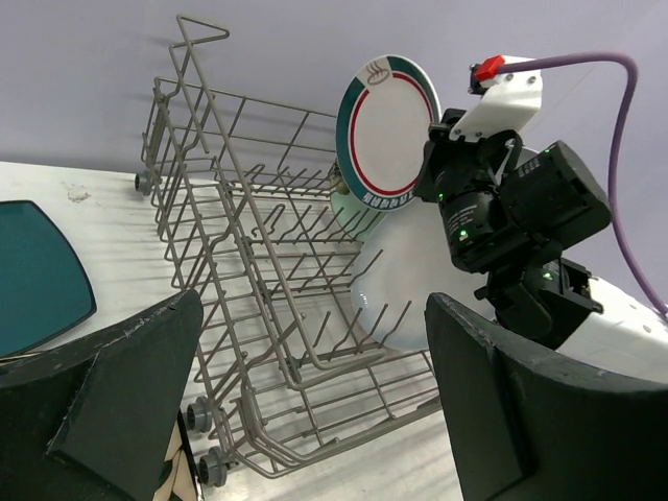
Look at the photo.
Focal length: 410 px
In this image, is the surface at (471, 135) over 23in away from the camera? nope
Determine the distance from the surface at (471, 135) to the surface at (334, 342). ~12.7in
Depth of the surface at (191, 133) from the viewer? ~23.0in
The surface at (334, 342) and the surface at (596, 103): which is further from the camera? the surface at (596, 103)
